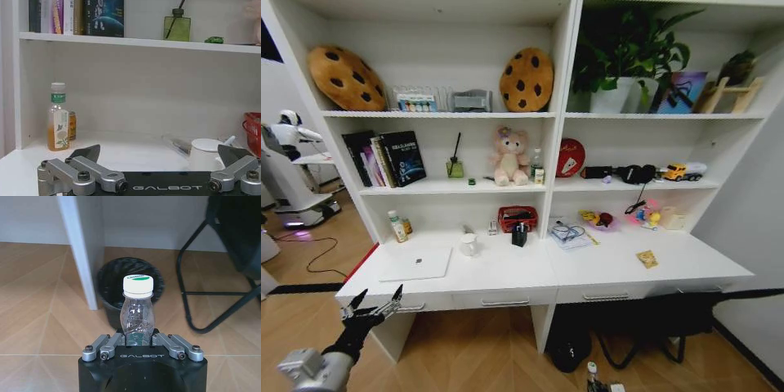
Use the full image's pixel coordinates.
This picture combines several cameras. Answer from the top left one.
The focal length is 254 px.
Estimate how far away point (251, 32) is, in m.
0.85
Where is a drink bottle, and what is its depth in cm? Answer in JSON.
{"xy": [57, 119], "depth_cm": 71.5}
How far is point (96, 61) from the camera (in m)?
0.90
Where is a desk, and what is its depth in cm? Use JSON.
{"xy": [162, 154], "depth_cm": 76.4}
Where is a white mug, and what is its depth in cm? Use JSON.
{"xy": [204, 154], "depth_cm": 57.5}
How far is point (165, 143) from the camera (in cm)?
84.7
